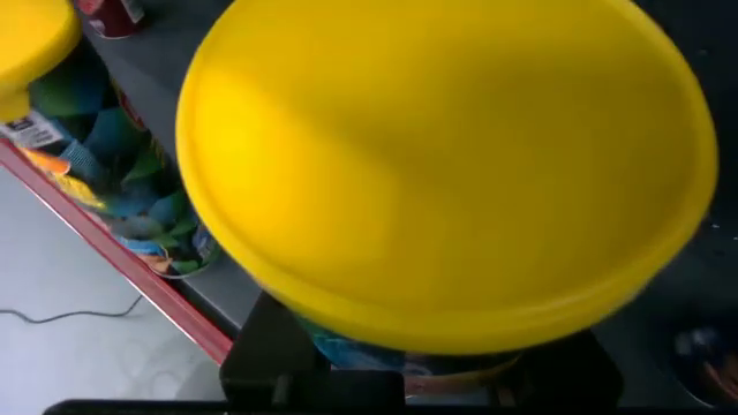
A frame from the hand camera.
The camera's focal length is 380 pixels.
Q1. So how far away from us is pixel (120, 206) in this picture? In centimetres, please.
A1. about 21.3 cm

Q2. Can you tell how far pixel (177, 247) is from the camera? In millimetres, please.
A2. about 271 mm

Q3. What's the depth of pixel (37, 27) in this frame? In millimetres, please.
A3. about 142 mm

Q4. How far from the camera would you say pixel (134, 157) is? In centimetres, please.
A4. about 19.7 cm

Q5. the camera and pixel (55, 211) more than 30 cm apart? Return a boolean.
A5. true

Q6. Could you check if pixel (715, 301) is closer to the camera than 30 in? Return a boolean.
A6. true

